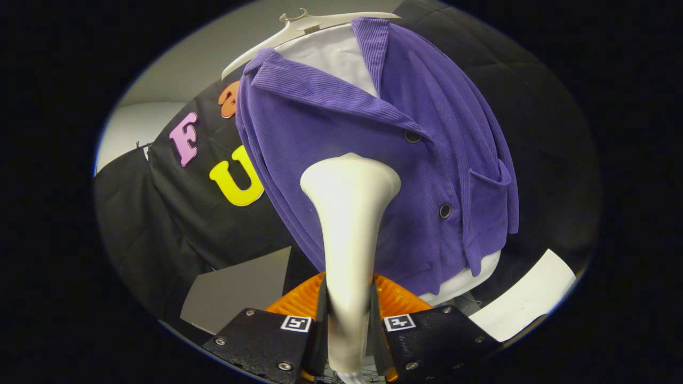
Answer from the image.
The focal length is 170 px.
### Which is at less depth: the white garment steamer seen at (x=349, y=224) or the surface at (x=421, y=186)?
the white garment steamer seen at (x=349, y=224)

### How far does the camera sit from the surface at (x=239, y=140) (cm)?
66.7 cm

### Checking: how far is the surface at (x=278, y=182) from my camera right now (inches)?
8.5 in

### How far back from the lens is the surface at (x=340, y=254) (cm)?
11.7 cm

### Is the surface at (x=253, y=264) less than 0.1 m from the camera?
no

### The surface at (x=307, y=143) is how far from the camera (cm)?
20.3 cm

